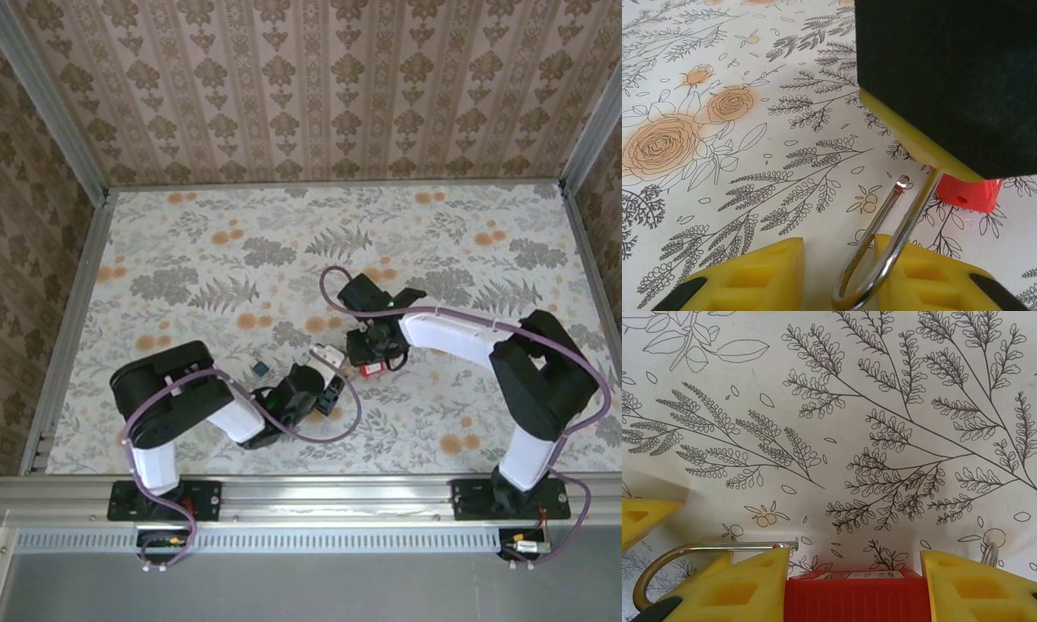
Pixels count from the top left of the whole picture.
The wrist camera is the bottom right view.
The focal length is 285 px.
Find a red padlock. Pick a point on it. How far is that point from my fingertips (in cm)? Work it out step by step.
Where the fingertips would meet: pixel (855, 562), depth ≈ 9.3 cm
Red padlock: pixel (857, 603), depth ≈ 8.3 cm
Ahead = object depth - fingertip depth = 8.3 - 9.3 = -1.0 cm
Right of the fingertips ≈ 0.0 cm
Down from the fingertips ≈ 0.8 cm
Distance = √(ahead² + right² + down²) = √((-1.0)² + 0.0² + 0.8²) = 1.3 cm
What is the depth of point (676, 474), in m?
0.120
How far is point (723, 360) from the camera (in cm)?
10.9
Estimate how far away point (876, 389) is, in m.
0.107
